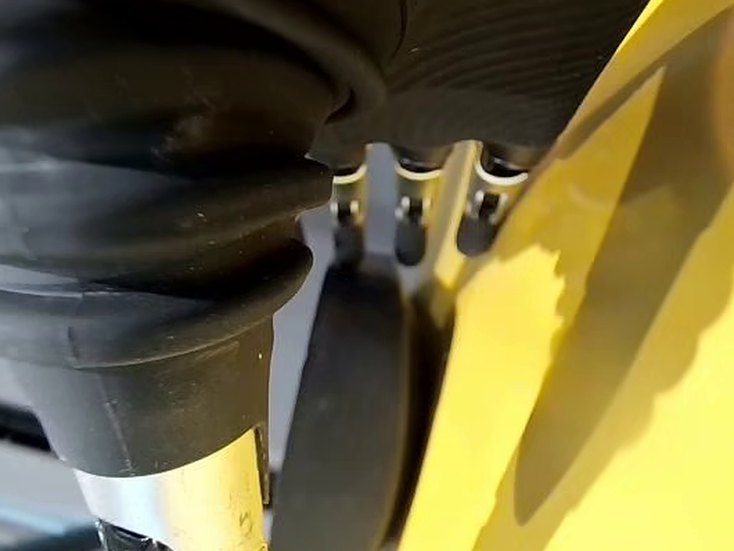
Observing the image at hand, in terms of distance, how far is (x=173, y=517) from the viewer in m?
0.076

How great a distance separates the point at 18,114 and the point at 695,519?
0.172 m

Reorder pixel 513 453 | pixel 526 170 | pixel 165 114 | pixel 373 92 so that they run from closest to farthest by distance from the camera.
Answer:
pixel 165 114 → pixel 373 92 → pixel 526 170 → pixel 513 453

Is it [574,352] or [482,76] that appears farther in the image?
[574,352]

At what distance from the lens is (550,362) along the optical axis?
0.535 ft

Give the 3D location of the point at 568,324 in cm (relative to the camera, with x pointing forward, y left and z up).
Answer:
(15.9, -7.7, -1.9)

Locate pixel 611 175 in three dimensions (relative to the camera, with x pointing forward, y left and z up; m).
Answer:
(0.153, -0.087, 0.035)

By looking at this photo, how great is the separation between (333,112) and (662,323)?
122 millimetres

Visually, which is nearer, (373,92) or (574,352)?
(373,92)

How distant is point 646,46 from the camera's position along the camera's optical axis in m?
0.142

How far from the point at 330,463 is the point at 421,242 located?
0.108 metres

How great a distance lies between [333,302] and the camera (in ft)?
0.627

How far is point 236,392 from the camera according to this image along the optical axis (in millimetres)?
70

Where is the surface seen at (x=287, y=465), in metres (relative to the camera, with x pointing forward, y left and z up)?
(0.183, 0.036, -0.087)

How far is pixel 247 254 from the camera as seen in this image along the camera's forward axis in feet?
0.200

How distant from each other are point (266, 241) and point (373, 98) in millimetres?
30

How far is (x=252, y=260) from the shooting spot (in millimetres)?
62

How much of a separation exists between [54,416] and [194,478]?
0.025 m

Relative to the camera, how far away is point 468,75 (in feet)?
0.250

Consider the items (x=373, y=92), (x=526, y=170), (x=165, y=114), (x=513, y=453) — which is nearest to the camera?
(x=165, y=114)

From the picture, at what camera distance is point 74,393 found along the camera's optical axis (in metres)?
0.061

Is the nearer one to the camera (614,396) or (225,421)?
(225,421)
